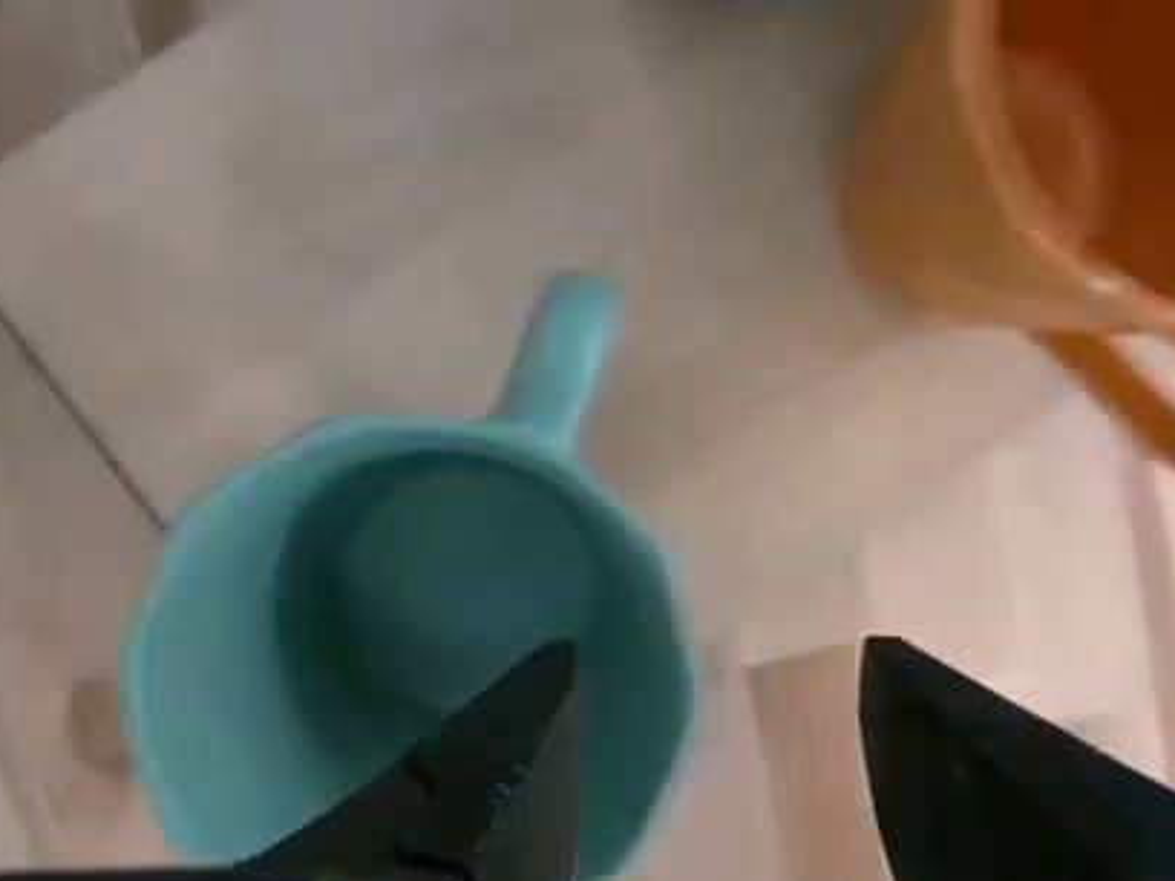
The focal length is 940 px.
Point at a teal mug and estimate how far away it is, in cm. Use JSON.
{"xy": [410, 649], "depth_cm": 19.3}
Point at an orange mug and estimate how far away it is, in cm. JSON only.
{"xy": [1173, 145], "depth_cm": 21.6}
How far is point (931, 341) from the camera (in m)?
0.246
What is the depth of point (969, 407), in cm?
24.9
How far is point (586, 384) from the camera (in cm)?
15.9
